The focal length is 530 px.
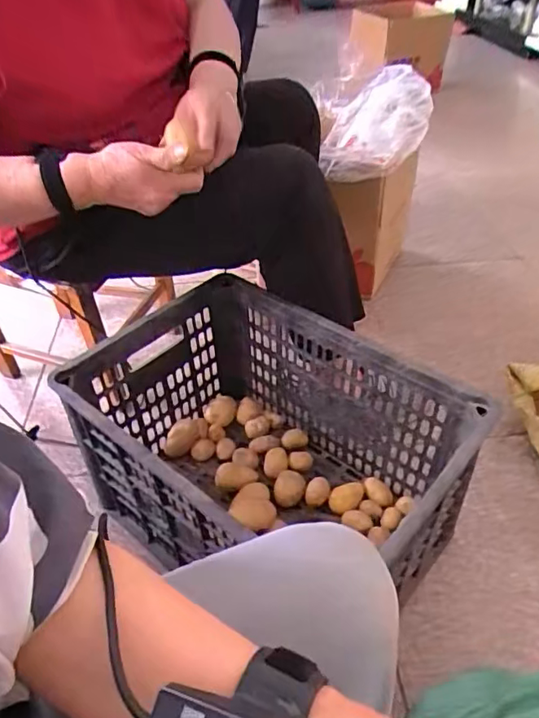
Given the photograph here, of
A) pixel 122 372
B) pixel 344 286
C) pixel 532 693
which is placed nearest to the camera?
pixel 532 693

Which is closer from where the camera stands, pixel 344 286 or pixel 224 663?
pixel 224 663

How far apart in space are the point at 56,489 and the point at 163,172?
0.406 metres

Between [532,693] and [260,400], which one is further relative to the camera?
[260,400]

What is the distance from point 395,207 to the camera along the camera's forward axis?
4.003ft

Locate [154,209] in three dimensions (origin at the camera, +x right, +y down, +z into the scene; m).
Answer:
(-0.138, -0.179, 0.637)

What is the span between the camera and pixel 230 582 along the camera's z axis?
34.3 centimetres

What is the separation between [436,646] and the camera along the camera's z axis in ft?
2.377

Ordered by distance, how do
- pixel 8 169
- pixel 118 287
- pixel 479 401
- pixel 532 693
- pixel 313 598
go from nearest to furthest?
pixel 313 598, pixel 532 693, pixel 8 169, pixel 479 401, pixel 118 287

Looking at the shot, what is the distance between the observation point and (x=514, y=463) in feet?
3.045

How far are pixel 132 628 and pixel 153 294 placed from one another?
1006 mm

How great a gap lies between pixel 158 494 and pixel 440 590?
0.433 m

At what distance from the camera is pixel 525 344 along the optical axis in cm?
122.6

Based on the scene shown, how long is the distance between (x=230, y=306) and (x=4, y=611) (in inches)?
26.34

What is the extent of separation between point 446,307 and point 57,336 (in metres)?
0.995

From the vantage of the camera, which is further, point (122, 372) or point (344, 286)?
point (344, 286)

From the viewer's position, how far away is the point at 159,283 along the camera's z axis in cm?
118.1

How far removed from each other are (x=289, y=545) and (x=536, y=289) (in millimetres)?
1171

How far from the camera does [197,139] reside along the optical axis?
2.073ft

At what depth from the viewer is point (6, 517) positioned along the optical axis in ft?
0.826

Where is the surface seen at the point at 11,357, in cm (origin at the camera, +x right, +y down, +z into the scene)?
(-53.9, -0.3, 111.2)

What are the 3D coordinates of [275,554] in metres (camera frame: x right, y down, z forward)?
(0.004, 0.130, 0.353)

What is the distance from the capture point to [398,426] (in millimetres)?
779
